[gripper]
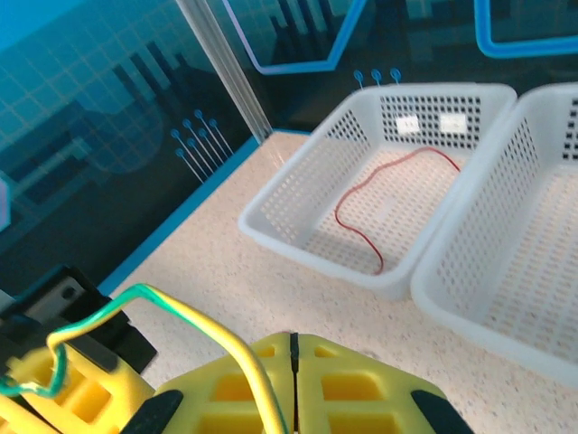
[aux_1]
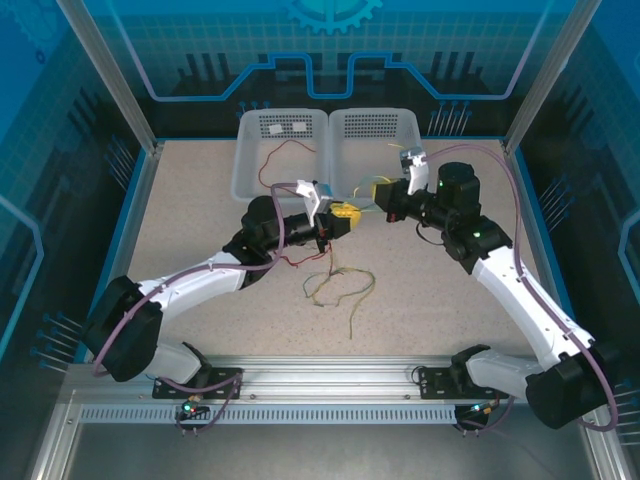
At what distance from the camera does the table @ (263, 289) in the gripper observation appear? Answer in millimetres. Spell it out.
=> five hundred thirty-seven millimetres
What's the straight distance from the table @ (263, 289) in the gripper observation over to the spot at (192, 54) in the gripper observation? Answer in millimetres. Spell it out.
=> five hundred forty-eight millimetres
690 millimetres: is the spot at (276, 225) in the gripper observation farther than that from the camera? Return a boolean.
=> false
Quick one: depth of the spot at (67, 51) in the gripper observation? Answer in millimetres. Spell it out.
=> six hundred seventeen millimetres
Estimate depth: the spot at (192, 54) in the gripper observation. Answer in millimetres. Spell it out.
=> seven hundred sixty-seven millimetres
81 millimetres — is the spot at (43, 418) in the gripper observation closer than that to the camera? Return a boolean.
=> false
